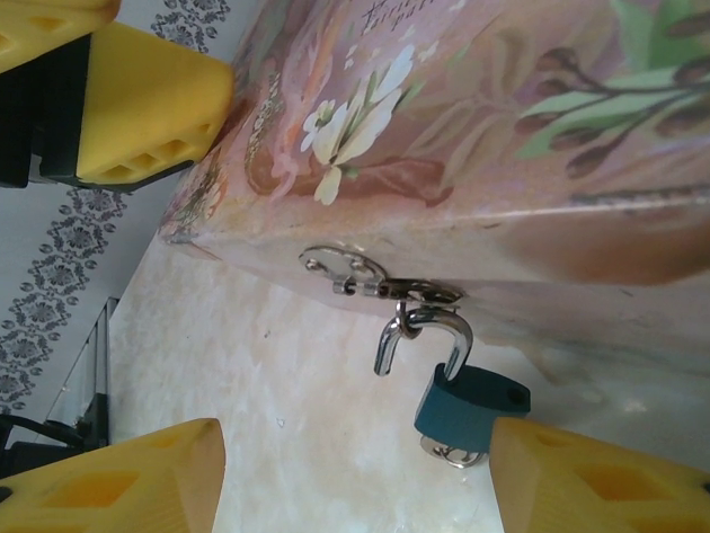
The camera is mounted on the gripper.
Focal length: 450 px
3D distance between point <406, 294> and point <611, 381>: 6.6 cm
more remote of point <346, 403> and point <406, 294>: point <346, 403>
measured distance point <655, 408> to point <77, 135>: 19.1 cm
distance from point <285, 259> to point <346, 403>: 9.5 cm
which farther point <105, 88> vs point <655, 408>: point <105, 88>
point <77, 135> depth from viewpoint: 15.3 cm
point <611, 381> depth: 11.2 cm
